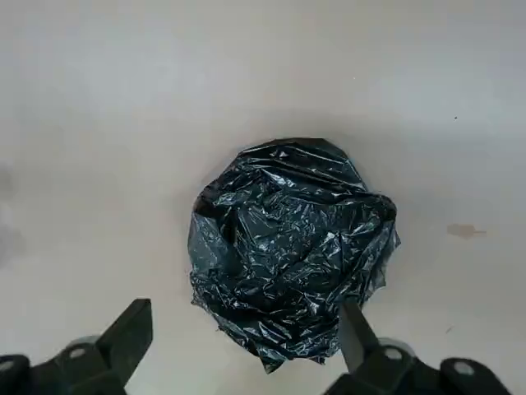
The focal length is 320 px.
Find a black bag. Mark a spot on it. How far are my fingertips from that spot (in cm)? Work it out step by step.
Where the fingertips would meet: at (247, 305), depth ≈ 15.6 cm
Black bag: at (291, 238), depth ≈ 53.7 cm
Forward = object depth − fingertip depth = 53.7 − 15.6 = 38.1 cm
Right of the fingertips ≈ 5.4 cm
Down from the fingertips ≈ 1.0 cm
Straight-line distance = √(forward² + right² + down²) = √(38.1² + 5.4² + 1.0²) = 38.5 cm
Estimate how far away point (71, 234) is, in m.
0.541
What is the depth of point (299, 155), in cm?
47.3
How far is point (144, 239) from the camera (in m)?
0.545
